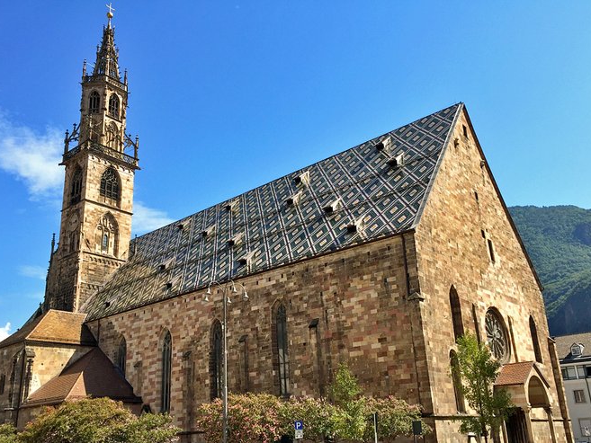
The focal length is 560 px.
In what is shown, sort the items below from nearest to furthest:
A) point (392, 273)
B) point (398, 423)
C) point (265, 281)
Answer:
1. point (398, 423)
2. point (392, 273)
3. point (265, 281)

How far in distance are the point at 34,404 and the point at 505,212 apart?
30108 mm

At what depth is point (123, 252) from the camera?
156 feet

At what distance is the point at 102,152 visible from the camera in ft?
159

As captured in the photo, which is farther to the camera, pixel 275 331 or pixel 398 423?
pixel 275 331

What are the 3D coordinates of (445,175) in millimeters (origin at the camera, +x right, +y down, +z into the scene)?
(7336, -2239, 27434)

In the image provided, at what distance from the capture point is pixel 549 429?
2654cm

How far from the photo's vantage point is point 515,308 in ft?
96.8

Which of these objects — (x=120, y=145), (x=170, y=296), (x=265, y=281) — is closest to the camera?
(x=265, y=281)

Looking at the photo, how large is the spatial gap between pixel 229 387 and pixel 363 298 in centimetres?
939

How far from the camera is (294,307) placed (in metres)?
26.9

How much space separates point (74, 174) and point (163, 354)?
22213 mm

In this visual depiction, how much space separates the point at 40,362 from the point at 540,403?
29827 mm

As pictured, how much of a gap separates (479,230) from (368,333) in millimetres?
9502

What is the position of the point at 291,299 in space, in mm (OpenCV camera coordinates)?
(-175, 3802, 27187)

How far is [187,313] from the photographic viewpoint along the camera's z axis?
108ft

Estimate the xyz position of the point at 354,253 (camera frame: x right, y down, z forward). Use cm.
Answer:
(268, 146, 2527)

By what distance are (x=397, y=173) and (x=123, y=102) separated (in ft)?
105

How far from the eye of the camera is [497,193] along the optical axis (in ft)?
106

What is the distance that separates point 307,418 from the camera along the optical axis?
71.3 feet

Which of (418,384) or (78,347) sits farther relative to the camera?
(78,347)

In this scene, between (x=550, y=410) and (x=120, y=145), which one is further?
(x=120, y=145)

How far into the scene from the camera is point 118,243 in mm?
47696
